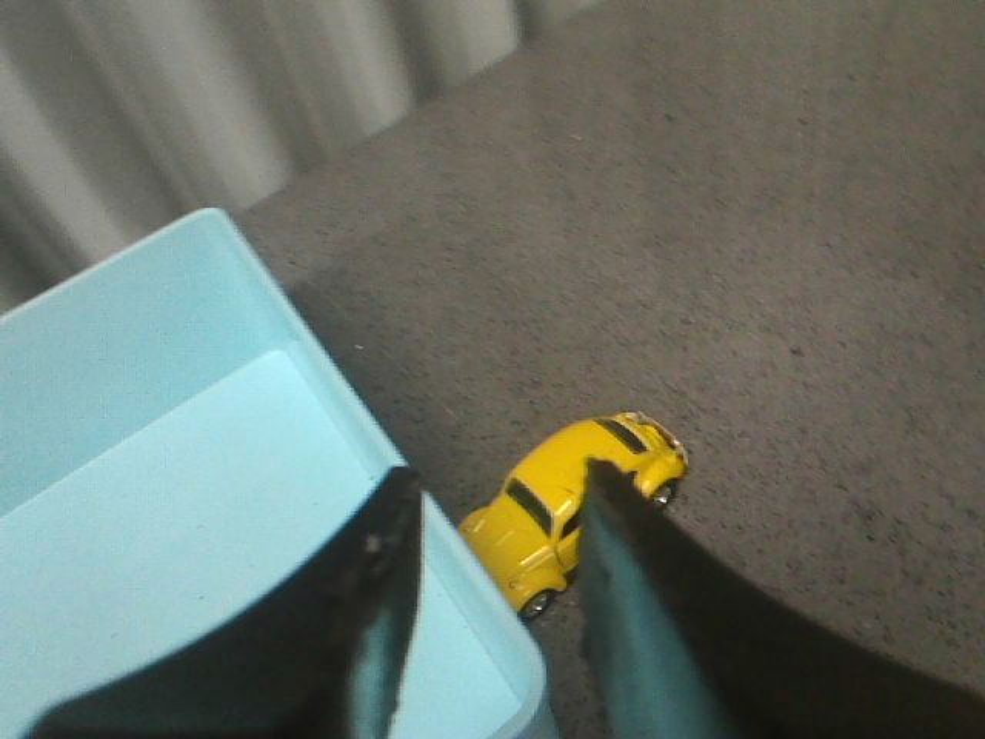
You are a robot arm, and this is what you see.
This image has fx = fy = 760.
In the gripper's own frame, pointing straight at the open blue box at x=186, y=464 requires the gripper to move down.
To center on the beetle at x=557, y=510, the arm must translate right.
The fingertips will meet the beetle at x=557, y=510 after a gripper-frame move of 2.8 centimetres to the right, 9.5 centimetres down and 15.6 centimetres forward.
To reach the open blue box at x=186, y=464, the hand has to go left.
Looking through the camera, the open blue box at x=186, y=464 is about 40.2 centimetres away.
